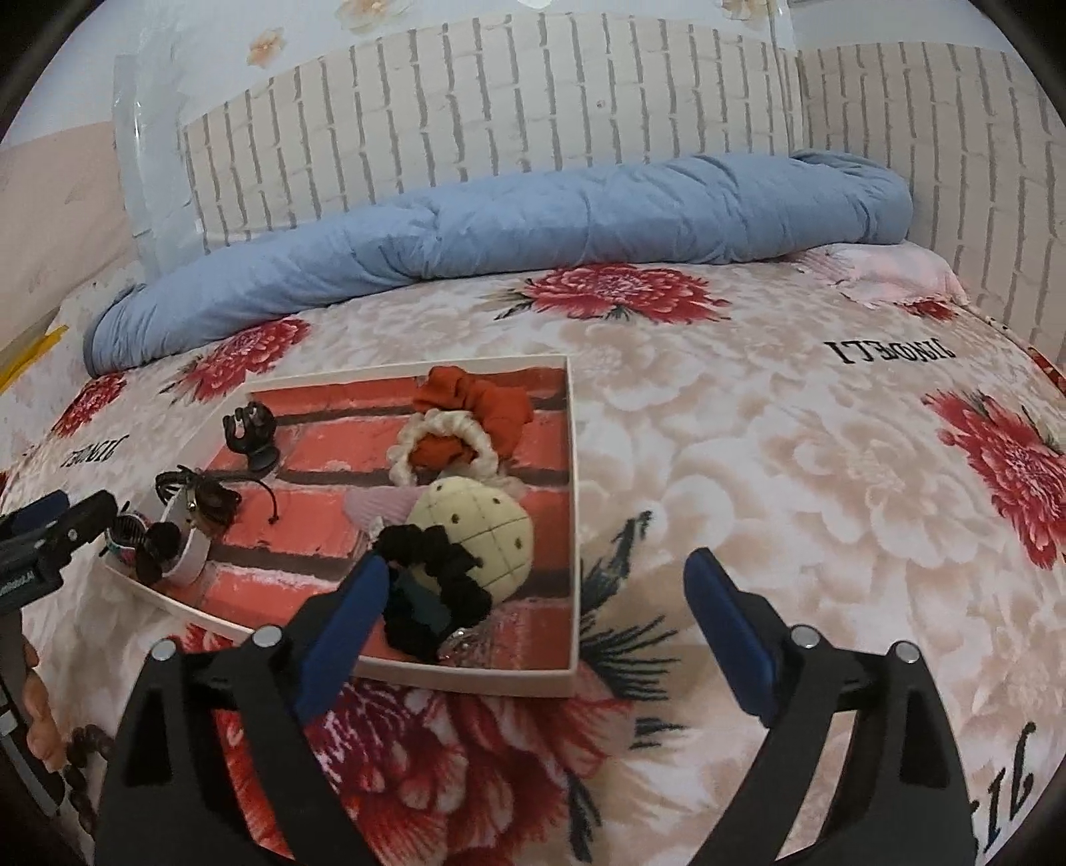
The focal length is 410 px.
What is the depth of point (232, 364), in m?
0.47
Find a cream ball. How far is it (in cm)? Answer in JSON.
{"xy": [480, 527], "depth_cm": 17.1}
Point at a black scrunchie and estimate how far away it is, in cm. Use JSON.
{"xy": [434, 587], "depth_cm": 16.0}
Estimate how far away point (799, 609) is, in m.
0.16
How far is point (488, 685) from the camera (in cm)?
13.8
